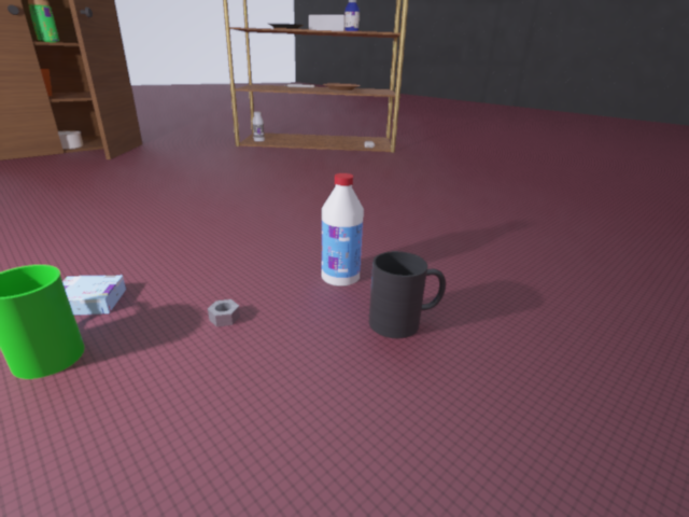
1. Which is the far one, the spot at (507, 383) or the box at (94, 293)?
box at (94, 293)
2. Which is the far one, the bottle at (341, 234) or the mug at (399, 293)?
bottle
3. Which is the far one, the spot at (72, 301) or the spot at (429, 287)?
spot at (429, 287)
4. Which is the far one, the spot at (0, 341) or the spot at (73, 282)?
spot at (73, 282)
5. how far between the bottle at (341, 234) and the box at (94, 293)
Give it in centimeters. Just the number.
38.7
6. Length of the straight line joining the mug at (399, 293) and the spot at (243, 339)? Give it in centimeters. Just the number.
22.6
